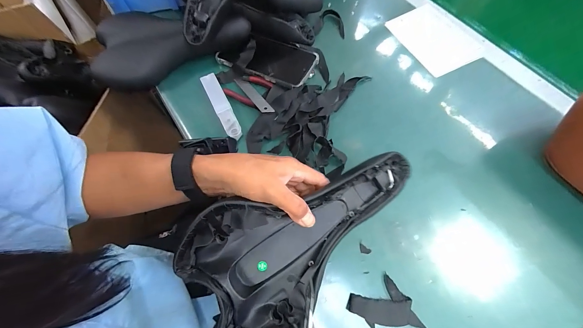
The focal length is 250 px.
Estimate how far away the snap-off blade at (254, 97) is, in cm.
39.6
